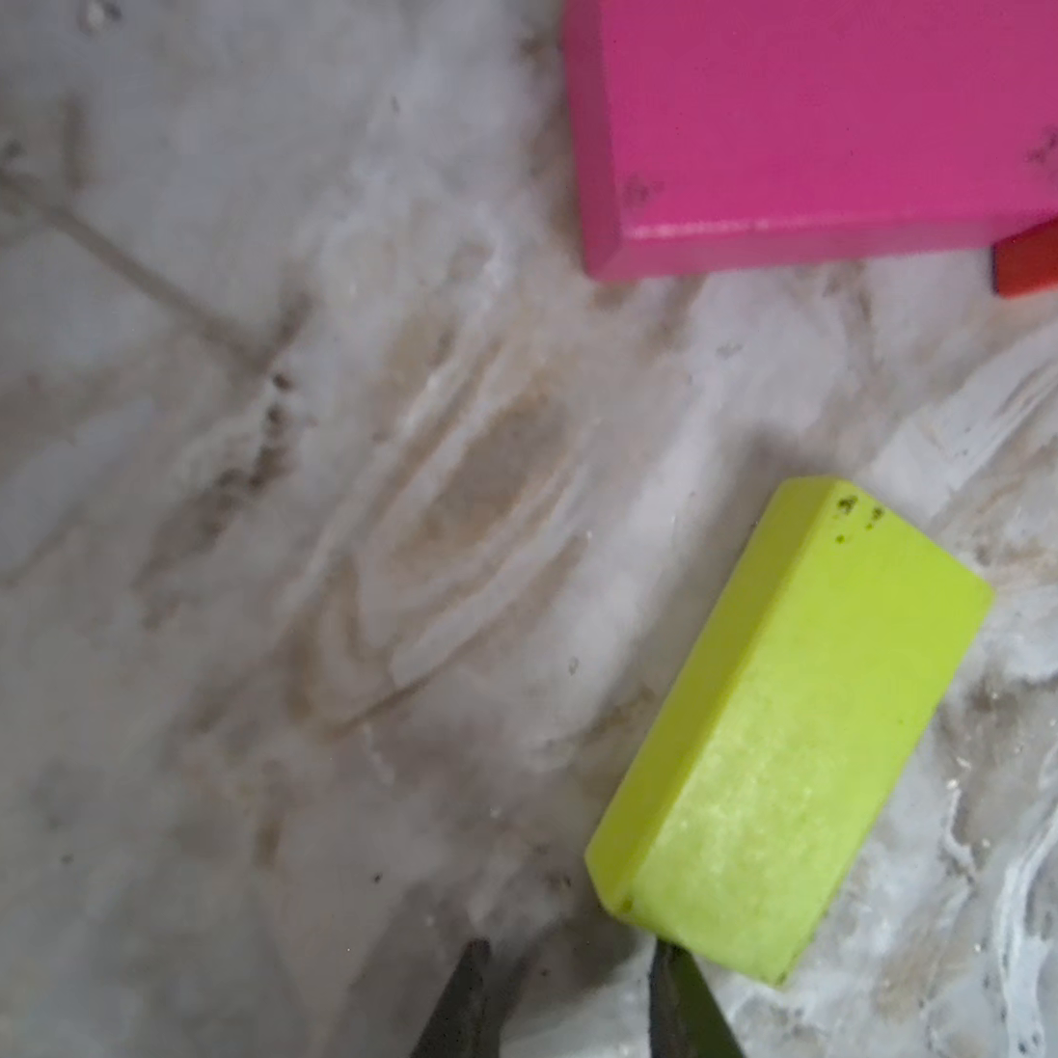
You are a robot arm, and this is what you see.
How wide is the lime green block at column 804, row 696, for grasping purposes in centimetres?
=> 3.2 cm
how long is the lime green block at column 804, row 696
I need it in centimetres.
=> 5.9 cm
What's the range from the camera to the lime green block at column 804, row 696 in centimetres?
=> 8.4 cm
